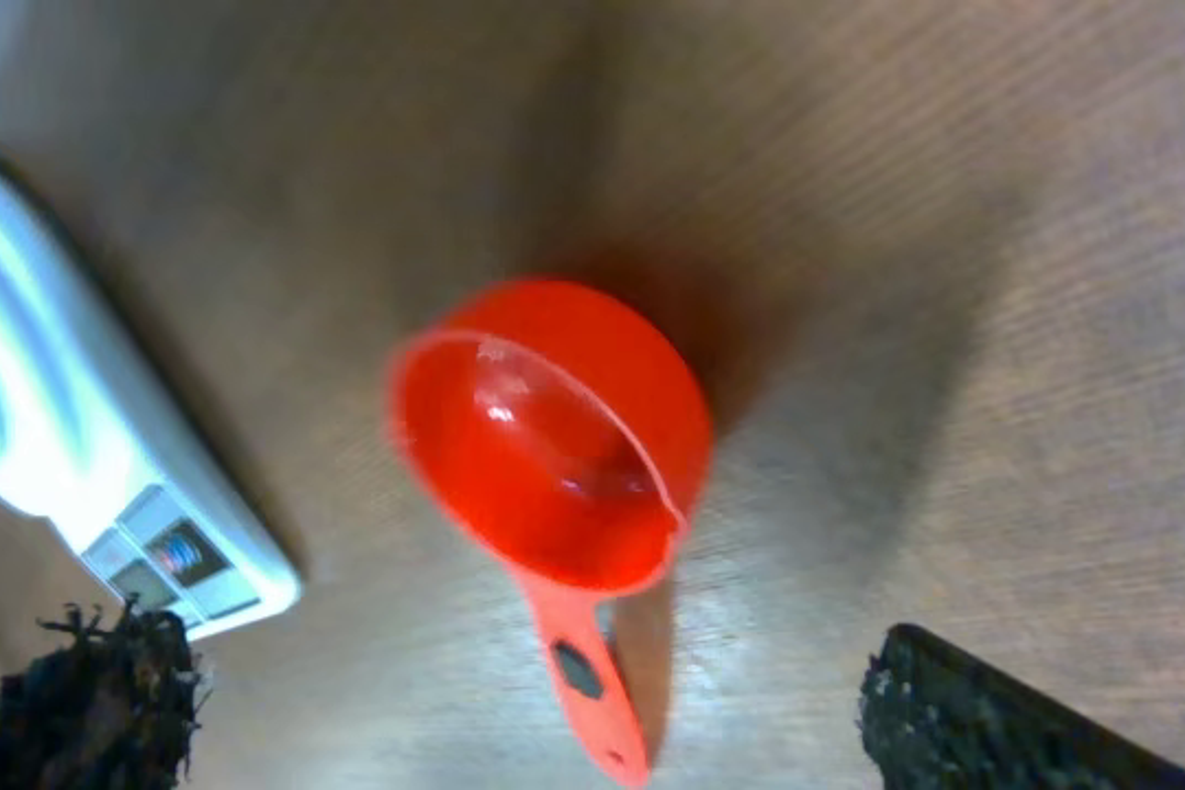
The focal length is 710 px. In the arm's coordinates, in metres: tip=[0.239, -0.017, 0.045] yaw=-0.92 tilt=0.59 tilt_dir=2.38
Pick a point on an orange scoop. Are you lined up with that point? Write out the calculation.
Orange scoop: pixel (549, 409)
Spot straight below the gripper: (706, 451)
Offset right in the image: about -0.031 m
Offset up in the image: about 0.004 m
Image right, in the arm's axes = (cos(yaw), sin(yaw)) = (cos(-0.92), sin(-0.92)) = (0.606, -0.796)
Image up, in the arm's axes = (-sin(yaw), cos(yaw)) = (0.796, 0.606)
Move = offset right * image right + offset up * image up = -0.031 * (0.606, -0.796) + 0.004 * (0.796, 0.606) = (-0.016, 0.027) m
Target = tip + move = (0.239, -0.017) + (-0.016, 0.027) = (0.223, 0.010) m
Length of the move = sqrt((-0.016)^2 + 0.027^2) = 0.031 m
Lined up (within 0.02 m)? 0.031 >= 0.02, so no
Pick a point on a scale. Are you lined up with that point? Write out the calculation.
Scale: pixel (7, 398)
Spot straight below the gripper: (706, 451)
Offset right in the image: about -0.231 m
Offset up in the image: about -0.044 m (measured in the arm's xy plane; from this camera angle, the point appears above the landing spot)
Image right, in the arm's axes = (cos(yaw), sin(yaw)) = (cos(-0.92), sin(-0.92)) = (0.606, -0.796)
Image up, in the arm's axes = (-sin(yaw), cos(yaw)) = (0.796, 0.606)
Move = offset right * image right + offset up * image up = -0.231 * (0.606, -0.796) + (-0.044) * (0.796, 0.606) = (-0.175, 0.157) m
Target = tip + move = (0.239, -0.017) + (-0.175, 0.157) = (0.064, 0.140) m
Length of the move = sqrt((-0.175)^2 + 0.157^2) = 0.235 m
Lined up (within 0.02 m)? 0.235 >= 0.02, so no
